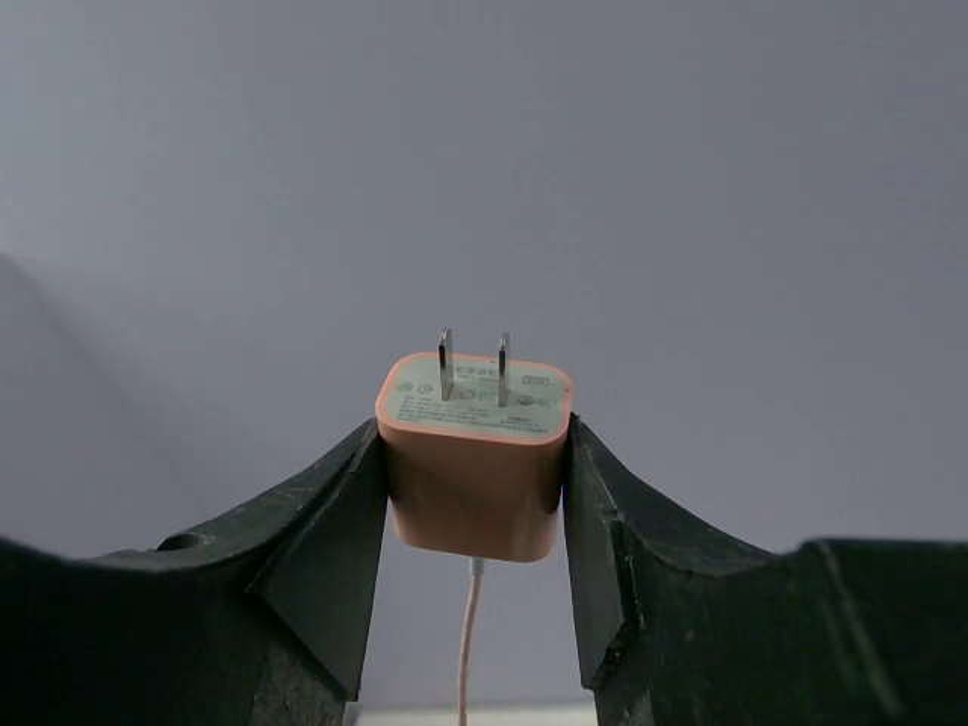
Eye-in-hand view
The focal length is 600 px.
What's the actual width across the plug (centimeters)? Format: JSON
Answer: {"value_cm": 3.9}
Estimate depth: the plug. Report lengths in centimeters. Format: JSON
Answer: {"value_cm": 12.3}
